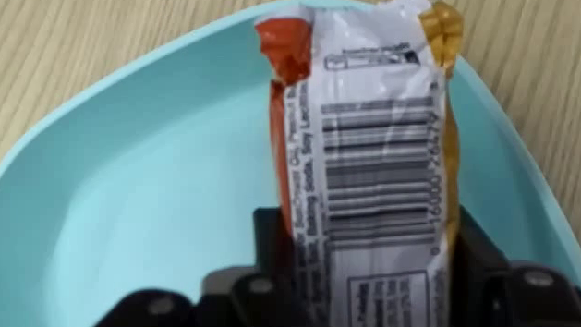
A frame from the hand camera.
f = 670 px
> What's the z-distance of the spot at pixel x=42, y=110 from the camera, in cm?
25.9 cm
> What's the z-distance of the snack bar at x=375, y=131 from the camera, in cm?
14.4 cm
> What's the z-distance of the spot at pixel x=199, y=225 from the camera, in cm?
23.5 cm
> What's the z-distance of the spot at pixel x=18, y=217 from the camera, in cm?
23.3 cm
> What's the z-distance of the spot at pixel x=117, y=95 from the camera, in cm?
22.4 cm
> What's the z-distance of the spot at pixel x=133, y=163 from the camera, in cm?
24.3 cm
